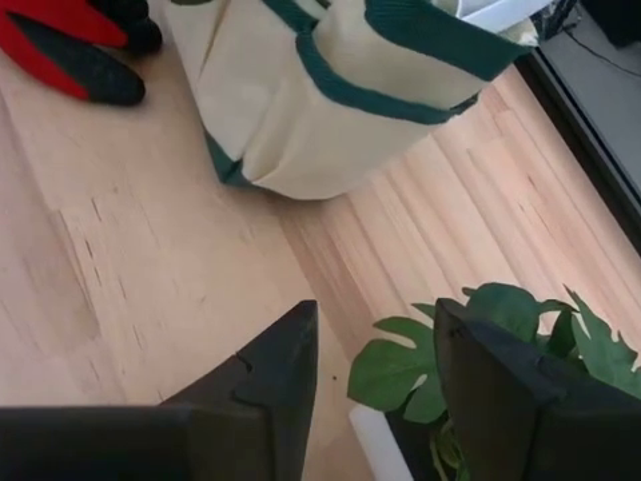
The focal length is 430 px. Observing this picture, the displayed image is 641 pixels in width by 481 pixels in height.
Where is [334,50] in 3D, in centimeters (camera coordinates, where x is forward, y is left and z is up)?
(17.5, -0.6, 7.7)

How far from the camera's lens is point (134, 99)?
25.7 centimetres

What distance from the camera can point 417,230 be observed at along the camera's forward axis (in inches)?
11.62

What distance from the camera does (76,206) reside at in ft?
0.775

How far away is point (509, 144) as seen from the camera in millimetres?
352

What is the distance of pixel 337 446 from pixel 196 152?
18.7 centimetres

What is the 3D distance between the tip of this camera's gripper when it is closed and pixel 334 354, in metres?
0.147

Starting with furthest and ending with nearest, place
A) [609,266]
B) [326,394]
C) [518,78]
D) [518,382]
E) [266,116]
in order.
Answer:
[518,78], [609,266], [326,394], [266,116], [518,382]

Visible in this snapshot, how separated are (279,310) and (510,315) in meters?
0.130

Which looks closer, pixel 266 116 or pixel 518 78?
pixel 266 116

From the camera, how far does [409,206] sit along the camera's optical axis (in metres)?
0.301

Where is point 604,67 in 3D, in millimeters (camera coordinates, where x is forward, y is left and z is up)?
(1893, -1281, 780)

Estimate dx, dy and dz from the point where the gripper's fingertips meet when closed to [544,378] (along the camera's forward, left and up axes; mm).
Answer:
(-44, -19, -2)

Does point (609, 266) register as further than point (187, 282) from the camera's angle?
Yes

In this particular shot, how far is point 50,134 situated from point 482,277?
0.282m

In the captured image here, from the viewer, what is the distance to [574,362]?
0.484 feet

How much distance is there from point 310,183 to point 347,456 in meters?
0.148

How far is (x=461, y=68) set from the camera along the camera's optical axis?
0.558ft

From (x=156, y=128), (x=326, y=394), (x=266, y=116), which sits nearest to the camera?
(x=266, y=116)

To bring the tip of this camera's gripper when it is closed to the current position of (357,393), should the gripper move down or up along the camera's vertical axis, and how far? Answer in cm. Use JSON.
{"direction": "down", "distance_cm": 3.5}

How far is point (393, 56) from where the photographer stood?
169mm

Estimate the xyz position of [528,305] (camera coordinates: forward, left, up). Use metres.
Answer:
(0.164, -0.080, -0.025)

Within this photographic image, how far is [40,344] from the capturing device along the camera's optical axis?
0.687ft

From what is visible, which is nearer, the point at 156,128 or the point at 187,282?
the point at 187,282

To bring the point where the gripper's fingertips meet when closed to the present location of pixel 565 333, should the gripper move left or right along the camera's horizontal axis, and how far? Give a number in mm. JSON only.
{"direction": "right", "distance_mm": 77}

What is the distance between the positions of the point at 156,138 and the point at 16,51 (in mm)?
81

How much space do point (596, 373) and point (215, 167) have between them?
21.3 centimetres
